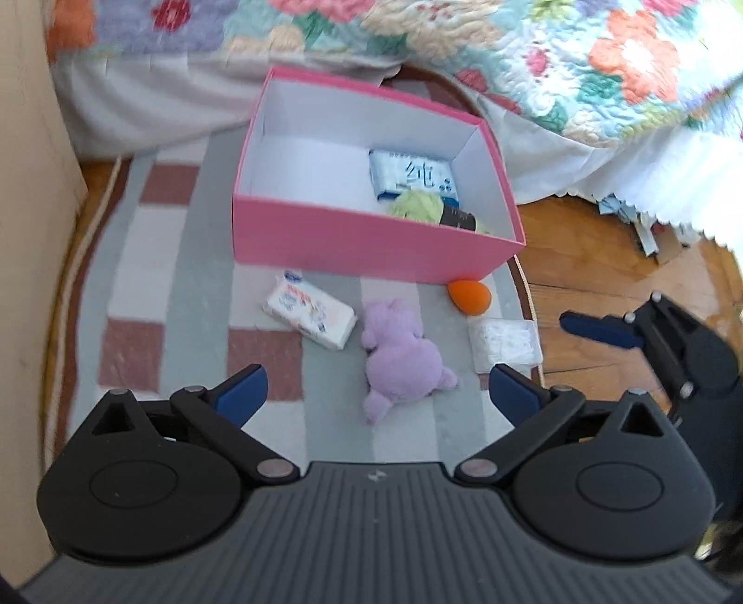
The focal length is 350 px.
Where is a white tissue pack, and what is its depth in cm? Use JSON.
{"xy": [321, 317], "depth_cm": 31.8}
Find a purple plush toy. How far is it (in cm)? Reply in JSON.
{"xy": [406, 368], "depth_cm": 30.7}
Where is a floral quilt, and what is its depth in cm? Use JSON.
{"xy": [599, 72], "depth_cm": 32.0}
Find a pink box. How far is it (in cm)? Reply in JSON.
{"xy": [305, 206], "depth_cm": 25.9}
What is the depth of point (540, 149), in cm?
44.9
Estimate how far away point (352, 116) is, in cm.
40.3
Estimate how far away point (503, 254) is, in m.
0.344
